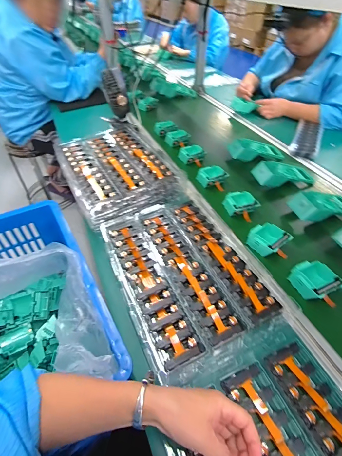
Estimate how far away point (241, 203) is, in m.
0.674
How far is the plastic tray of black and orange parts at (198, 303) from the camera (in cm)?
52.1
